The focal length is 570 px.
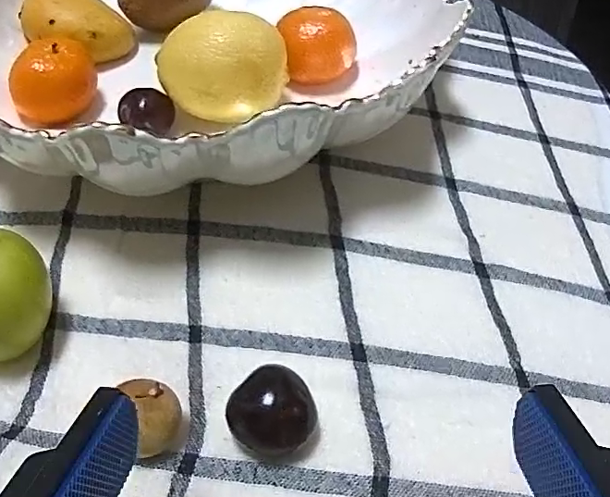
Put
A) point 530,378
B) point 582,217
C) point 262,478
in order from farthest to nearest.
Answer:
point 582,217
point 530,378
point 262,478

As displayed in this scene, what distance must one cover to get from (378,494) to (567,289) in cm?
12.3

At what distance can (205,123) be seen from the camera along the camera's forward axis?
265 mm

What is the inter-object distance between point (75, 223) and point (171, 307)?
67mm

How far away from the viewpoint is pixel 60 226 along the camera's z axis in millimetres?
244

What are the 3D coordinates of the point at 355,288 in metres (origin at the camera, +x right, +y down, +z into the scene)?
(0.020, 0.016, 0.228)

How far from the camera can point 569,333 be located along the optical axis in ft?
0.70

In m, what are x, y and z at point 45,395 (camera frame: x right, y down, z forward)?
(-0.096, 0.054, 0.190)

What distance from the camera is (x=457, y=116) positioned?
0.999 feet

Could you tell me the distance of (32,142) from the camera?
0.642 ft

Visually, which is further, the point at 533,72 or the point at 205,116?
the point at 533,72

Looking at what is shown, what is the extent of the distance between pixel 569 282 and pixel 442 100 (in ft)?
0.44

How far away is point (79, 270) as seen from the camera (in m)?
0.23

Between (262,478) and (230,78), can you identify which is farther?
(230,78)

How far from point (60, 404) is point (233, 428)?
6.7cm

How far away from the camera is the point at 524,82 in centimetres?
33.2

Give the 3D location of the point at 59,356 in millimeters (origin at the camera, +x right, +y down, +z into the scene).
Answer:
(-94, 41, 201)

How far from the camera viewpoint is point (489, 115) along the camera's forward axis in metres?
0.31

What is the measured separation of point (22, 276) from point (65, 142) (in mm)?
49

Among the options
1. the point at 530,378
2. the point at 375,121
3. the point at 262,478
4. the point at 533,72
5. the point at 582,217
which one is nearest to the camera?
the point at 262,478

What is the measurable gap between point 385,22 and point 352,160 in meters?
0.10

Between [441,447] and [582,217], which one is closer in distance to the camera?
[441,447]

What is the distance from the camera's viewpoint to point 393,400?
0.20m
